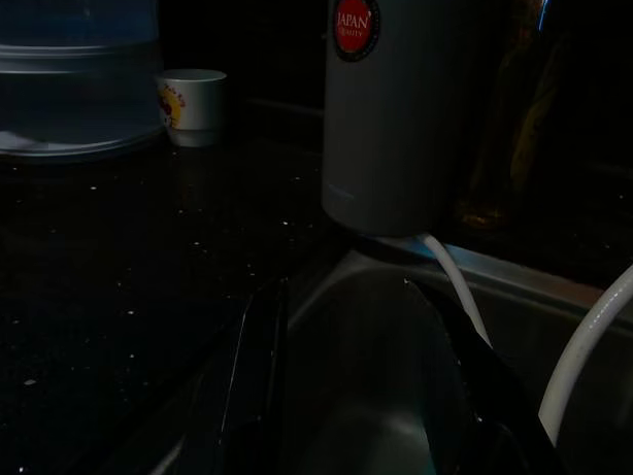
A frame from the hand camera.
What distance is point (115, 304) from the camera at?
256 millimetres
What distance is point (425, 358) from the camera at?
93 millimetres
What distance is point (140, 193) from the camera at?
392 millimetres
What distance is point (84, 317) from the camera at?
245 millimetres
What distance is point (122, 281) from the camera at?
276 millimetres
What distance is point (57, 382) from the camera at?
207 millimetres
